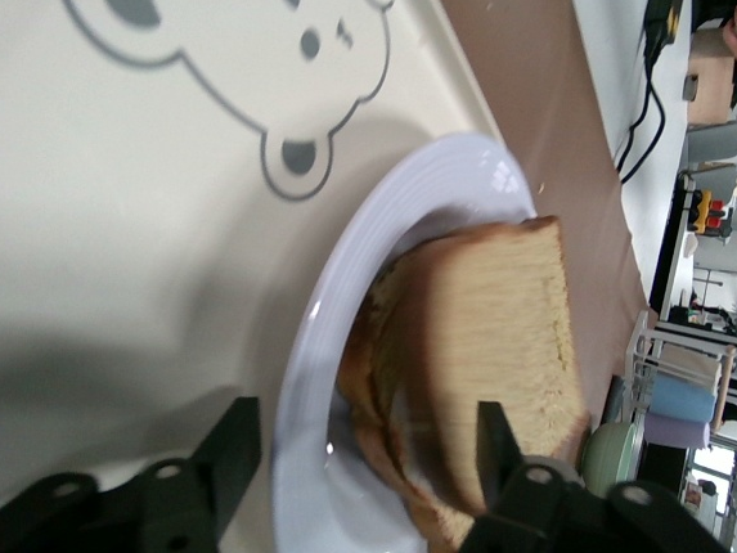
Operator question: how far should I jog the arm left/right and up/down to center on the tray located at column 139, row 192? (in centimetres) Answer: 6.0 cm left and 8.0 cm up, roughly.
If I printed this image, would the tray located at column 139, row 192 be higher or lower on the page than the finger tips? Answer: The tray located at column 139, row 192 is higher in the image.
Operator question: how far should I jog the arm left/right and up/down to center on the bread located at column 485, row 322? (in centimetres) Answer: 4.6 cm right and 2.8 cm up, roughly.
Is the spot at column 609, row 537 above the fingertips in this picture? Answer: No.
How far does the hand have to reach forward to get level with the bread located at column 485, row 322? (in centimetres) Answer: About 4.6 cm.
